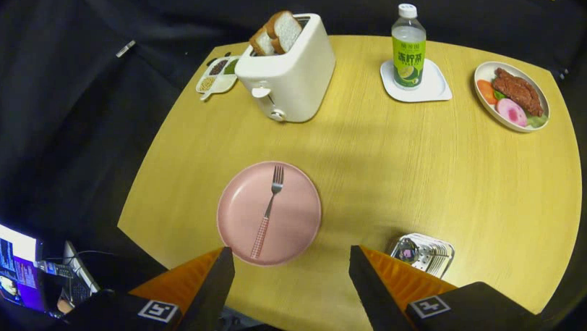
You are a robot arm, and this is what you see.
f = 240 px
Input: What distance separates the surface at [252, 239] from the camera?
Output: roughly 40.8cm
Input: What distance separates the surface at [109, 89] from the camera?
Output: roughly 73.4cm
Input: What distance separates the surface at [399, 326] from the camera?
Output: roughly 6.5cm
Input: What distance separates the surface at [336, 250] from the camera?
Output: roughly 35.4cm
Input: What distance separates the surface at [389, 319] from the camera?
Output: roughly 7.5cm
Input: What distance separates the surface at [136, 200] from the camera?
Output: roughly 57.9cm
